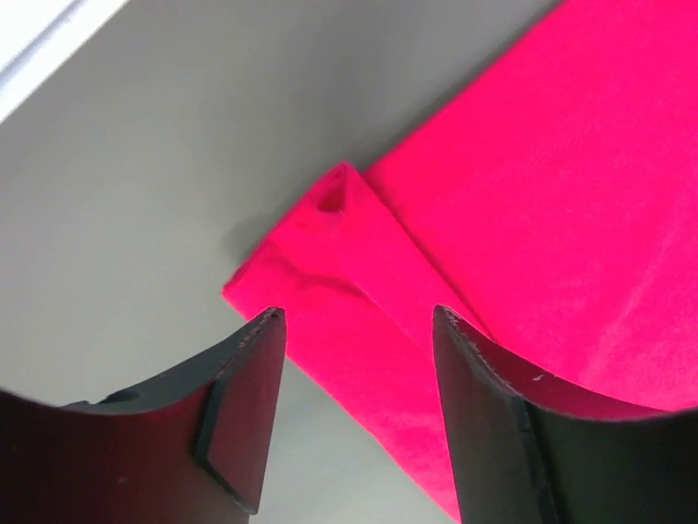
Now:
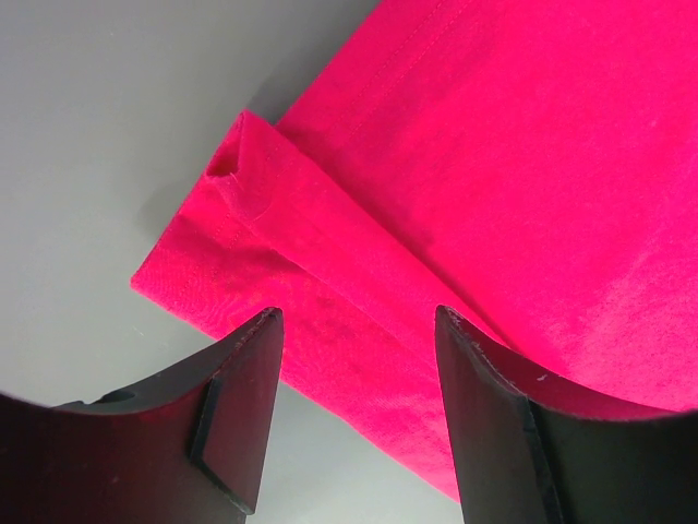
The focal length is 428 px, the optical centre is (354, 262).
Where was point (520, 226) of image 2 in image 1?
[538, 274]
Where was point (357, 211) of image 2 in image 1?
[415, 250]
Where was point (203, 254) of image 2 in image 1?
[285, 274]
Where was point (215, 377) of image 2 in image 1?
on the gripper
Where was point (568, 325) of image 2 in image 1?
[568, 360]
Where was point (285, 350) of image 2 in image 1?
[335, 365]
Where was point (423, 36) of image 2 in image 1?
[482, 123]
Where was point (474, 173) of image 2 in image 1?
[508, 228]
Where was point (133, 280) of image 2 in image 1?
[225, 291]
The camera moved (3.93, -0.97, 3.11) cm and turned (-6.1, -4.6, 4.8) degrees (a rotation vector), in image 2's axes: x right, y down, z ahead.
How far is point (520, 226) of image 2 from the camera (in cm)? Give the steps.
Same point in image 1: (538, 274)
Lens distortion: small
With the camera's turn undone = (538, 274) rotated by (6.1, 4.6, -4.8) degrees = (580, 210)
Disparity in x = 580 − 520 = 60 px
Pixels from centre = 580 − 354 = 226 px
Depth = (focal length × move right − pixels from centre × move ahead) ÷ disparity = (428 × 3.93 − 226 × 3.11) ÷ 60 = (1682.04 − 702.86) ÷ 60 = 979.18 ÷ 60 = 16.3 cm
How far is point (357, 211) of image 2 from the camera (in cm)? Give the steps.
Same point in image 1: (415, 250)
Lens distortion: small
With the camera's turn undone = (415, 250) rotated by (6.1, 4.6, -4.8) degrees = (448, 197)
Disparity in x = 448 − 357 = 91 px
Pixels from centre = 448 − 354 = 94 px
Depth = (focal length × move right − pixels from centre × move ahead) ÷ disparity = (428 × 3.93 − 94 × 3.11) ÷ 91 = (1682.04 − 292.34) ÷ 91 = 1389.7 ÷ 91 = 15.3 cm
